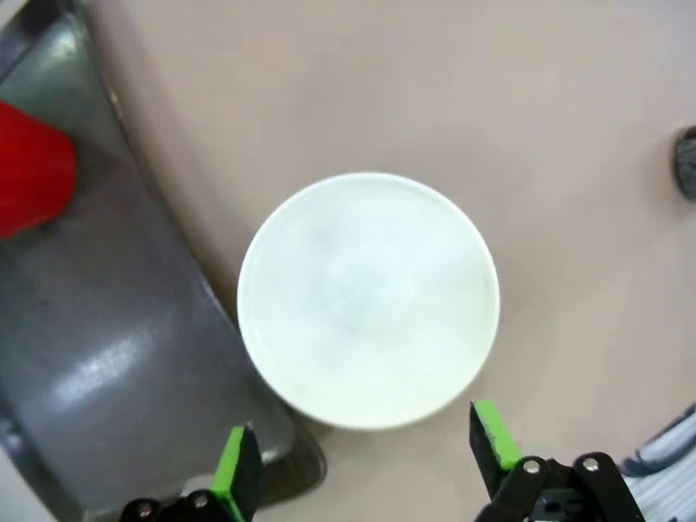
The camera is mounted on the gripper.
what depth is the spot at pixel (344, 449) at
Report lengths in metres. Around 0.218 metres
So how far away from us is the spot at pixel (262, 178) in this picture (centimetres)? Around 19.1 centimetres
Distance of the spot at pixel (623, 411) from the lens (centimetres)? Around 22.7 centimetres
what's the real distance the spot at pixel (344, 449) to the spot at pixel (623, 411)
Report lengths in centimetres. Around 20.9 centimetres
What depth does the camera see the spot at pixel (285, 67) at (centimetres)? Around 18.1 centimetres
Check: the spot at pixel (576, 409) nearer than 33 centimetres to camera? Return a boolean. True
